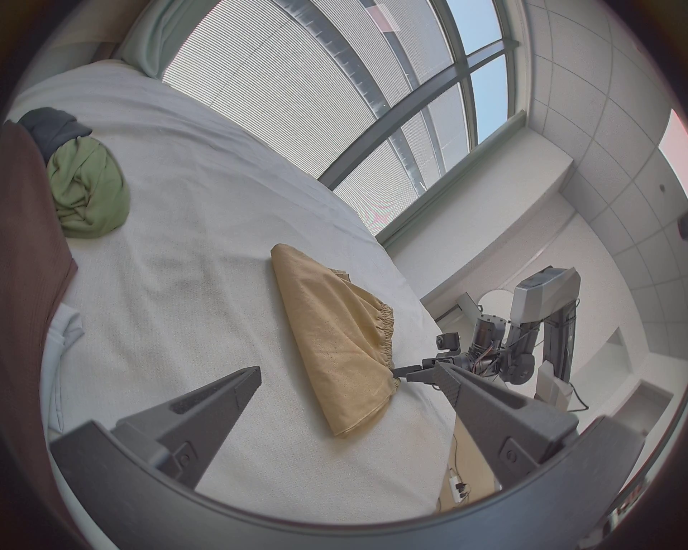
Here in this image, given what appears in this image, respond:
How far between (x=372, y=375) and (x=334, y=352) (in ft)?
0.196

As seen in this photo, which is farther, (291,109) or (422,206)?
(422,206)

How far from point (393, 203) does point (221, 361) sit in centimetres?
202.3

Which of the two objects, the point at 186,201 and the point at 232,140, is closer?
the point at 186,201

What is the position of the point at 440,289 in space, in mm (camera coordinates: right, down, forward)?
(1181, 175, 2113)

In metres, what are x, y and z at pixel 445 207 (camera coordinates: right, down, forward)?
(1.150, -0.770, 1.880)

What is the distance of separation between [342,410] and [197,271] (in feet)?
0.676

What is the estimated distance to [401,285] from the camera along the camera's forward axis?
96.6cm

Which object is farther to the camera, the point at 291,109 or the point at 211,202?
the point at 291,109

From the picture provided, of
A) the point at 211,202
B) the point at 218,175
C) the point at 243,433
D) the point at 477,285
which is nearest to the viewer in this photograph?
the point at 243,433

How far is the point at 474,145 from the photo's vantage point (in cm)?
164.6

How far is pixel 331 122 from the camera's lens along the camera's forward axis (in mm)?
1054

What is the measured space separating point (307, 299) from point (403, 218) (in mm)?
2023

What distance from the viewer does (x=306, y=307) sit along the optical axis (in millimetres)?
215

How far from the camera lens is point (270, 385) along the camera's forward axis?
6.18 inches

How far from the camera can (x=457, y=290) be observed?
2298 mm

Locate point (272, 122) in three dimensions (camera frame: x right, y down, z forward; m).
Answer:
(-0.428, -0.920, 0.873)

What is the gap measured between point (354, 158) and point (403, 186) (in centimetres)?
69.2

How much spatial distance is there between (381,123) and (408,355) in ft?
5.114

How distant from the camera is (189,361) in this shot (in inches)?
4.51

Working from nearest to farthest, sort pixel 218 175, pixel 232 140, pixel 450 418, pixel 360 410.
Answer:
1. pixel 360 410
2. pixel 218 175
3. pixel 450 418
4. pixel 232 140

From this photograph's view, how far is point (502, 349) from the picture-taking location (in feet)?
0.873

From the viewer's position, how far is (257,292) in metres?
0.218
